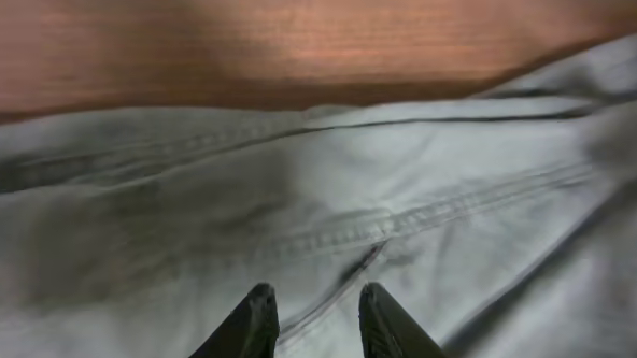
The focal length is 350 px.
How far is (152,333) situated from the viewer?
0.160m

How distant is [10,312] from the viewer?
14.6cm

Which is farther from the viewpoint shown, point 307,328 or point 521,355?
point 521,355

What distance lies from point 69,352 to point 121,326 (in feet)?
0.073

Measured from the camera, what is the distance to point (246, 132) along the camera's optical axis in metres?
0.179

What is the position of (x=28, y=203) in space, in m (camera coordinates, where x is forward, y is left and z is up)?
(0.150, 0.126, -0.011)

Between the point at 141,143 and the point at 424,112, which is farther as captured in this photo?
the point at 424,112

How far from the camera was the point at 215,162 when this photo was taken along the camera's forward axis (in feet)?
0.567

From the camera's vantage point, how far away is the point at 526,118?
23.0 cm

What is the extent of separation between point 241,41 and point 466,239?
0.171 metres

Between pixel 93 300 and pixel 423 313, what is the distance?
0.167 meters

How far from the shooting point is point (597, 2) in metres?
0.259

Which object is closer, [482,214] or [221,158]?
[221,158]

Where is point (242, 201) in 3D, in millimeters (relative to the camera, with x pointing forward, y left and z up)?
(176, 38, -11)

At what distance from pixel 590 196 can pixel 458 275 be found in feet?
0.398

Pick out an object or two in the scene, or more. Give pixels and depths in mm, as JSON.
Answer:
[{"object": "shorts", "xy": [424, 167], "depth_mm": 206}]

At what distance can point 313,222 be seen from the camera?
0.607ft

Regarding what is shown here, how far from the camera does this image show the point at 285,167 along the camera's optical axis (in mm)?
182
